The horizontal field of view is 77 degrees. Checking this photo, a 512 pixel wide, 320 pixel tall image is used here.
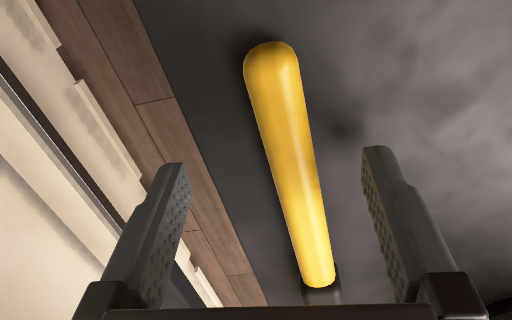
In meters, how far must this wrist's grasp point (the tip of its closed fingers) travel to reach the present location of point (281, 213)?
0.040

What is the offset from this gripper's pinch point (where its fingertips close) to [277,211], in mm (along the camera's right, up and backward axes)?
(4, -22, -32)

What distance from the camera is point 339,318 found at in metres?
0.063

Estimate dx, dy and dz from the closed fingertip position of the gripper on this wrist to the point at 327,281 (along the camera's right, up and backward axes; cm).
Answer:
(3.1, -5.9, -3.8)

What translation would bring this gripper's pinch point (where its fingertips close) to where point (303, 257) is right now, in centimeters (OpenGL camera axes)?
(1.6, -4.3, -2.6)

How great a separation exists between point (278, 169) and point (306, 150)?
13mm

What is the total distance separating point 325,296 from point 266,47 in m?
0.131

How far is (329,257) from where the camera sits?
0.159 metres

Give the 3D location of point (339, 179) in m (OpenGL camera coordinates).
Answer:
(0.038, -0.009, -0.147)

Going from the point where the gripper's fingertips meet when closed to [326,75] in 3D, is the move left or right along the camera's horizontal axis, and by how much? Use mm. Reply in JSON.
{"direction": "right", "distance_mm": 19}

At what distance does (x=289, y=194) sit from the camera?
0.425ft

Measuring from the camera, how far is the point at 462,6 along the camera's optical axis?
10.0 centimetres

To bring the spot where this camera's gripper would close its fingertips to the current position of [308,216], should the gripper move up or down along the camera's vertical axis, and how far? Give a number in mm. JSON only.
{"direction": "down", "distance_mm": 20}

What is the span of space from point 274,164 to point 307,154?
0.013 metres

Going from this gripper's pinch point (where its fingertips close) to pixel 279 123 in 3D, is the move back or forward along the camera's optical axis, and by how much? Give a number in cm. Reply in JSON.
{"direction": "back", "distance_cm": 2.2}

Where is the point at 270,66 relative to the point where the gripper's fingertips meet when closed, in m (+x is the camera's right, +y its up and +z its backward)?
(-0.002, 0.032, 0.033)

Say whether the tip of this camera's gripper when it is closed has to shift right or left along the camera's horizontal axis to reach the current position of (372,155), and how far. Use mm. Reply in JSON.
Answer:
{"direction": "right", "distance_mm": 35}

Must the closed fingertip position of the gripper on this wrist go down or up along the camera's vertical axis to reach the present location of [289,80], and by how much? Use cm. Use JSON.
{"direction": "up", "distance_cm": 2.9}

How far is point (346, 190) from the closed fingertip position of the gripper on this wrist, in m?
0.042

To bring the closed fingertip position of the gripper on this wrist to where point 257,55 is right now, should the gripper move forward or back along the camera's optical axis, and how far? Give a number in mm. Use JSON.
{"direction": "back", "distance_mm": 31}
